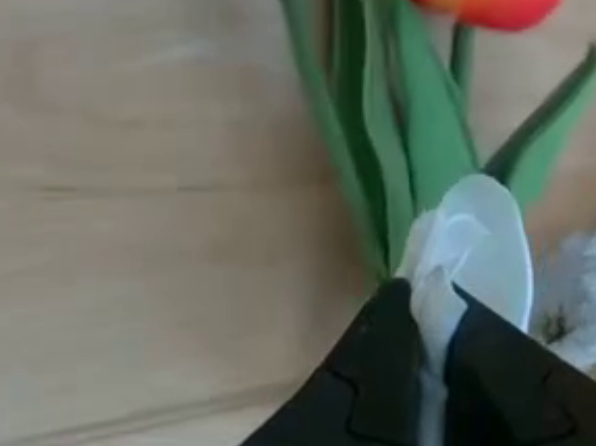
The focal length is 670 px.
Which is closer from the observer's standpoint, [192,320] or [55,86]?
[55,86]

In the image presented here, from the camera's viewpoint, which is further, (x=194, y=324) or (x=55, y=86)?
(x=194, y=324)

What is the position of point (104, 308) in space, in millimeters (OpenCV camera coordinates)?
(-35, 15, 127)

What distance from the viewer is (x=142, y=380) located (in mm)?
137

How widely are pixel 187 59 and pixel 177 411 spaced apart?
0.239ft

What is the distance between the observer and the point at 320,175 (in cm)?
13.9

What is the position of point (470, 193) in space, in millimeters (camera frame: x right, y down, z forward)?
(30, -5, 114)

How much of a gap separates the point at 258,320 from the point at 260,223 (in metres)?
0.022

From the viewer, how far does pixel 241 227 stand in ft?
0.443

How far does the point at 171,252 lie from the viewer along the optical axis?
0.130 meters

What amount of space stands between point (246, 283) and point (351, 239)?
0.026 meters

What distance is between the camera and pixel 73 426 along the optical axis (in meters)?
0.133

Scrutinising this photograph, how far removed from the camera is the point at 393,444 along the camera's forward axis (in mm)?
58

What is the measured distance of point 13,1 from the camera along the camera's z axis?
10.2cm

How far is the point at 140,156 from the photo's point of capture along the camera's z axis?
0.120 metres

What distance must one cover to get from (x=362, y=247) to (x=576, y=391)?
86mm

